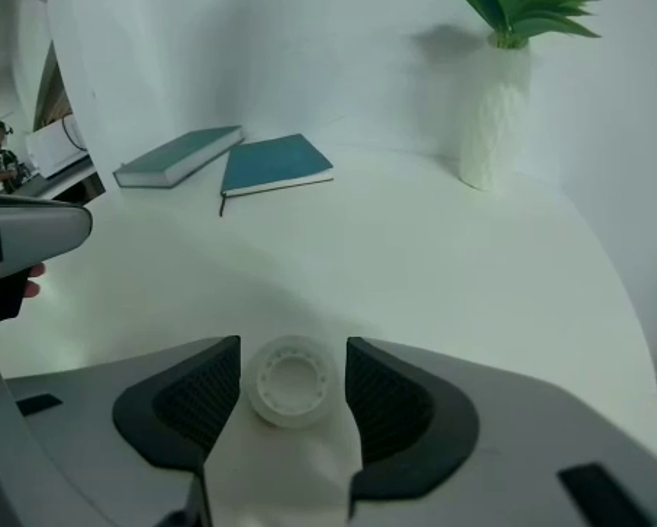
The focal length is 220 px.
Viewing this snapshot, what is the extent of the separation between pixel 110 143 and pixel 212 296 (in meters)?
0.592

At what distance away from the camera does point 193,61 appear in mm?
305

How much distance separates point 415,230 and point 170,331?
222mm

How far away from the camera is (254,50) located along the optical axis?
0.896ft

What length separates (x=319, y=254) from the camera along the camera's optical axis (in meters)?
0.184

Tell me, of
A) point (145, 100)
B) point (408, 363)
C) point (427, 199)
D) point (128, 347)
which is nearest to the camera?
point (408, 363)

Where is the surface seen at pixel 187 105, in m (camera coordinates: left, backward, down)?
(0.350, -0.394, -0.395)

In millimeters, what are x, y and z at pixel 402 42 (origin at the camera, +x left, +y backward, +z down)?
(-120, -218, -307)

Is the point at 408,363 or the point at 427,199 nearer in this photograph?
the point at 408,363

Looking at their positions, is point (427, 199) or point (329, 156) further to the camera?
point (329, 156)

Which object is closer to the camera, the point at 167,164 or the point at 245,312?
the point at 245,312

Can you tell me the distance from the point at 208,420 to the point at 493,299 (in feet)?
0.620

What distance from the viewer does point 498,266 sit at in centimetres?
17.0

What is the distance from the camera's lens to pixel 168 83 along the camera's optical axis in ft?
1.173

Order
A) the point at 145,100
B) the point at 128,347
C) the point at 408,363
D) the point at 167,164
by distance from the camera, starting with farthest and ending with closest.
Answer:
the point at 145,100 → the point at 167,164 → the point at 128,347 → the point at 408,363

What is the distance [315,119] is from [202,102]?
300 mm

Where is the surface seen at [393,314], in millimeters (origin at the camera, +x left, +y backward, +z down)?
(-44, -148, 34)

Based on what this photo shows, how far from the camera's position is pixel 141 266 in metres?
0.172

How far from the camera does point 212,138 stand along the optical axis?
34.4cm

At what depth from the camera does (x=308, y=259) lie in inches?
7.12

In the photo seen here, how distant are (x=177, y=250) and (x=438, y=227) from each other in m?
0.259

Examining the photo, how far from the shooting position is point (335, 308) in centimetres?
15.1

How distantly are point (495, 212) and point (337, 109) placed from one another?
292 millimetres
